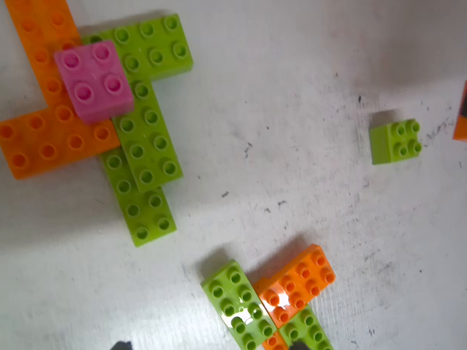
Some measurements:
Any idea how wide the small green square brick seen at <230, 293> is in m? Tell me briefly. I'd say 0.031 metres.
Length of the small green square brick seen at <230, 293> (longest side) in m? Tell me briefly. Maybe 0.064 metres.
which is deeper the small green square brick seen at <230, 293> or the orange brick seen at <45, 139>
Tell me briefly. The farther one is the small green square brick.
